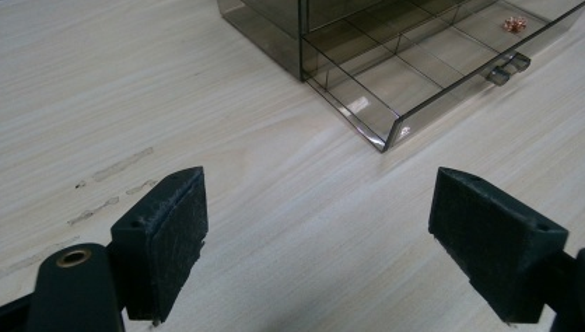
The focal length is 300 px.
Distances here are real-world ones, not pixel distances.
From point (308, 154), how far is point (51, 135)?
0.182m

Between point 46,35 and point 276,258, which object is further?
point 46,35

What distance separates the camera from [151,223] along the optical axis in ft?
0.211

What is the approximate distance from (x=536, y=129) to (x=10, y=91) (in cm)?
39.2

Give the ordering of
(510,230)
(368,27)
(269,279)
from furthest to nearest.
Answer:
(368,27)
(269,279)
(510,230)

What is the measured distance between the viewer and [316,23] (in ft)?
0.661

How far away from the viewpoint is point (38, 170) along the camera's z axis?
0.196m

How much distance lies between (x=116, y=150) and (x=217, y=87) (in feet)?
0.278

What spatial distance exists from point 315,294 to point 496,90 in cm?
20.0

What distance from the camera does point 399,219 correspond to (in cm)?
16.9

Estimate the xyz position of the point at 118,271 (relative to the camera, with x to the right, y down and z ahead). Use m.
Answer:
(-0.037, 0.022, 0.064)

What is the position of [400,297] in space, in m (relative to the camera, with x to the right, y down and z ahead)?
(0.053, 0.064, 0.147)

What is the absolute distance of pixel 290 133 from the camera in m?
0.207

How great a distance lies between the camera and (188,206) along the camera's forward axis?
0.266 feet

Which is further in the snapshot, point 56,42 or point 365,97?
point 56,42

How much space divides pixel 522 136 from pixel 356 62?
12.9 cm

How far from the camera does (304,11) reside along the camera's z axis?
189mm

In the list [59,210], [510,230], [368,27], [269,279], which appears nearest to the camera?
[510,230]

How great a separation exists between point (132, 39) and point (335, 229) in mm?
250

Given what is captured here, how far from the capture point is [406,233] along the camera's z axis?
16.5 cm

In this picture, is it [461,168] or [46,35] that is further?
[46,35]

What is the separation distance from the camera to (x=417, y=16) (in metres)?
0.283

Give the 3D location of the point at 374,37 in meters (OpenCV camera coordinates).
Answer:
(0.072, -0.113, 0.266)
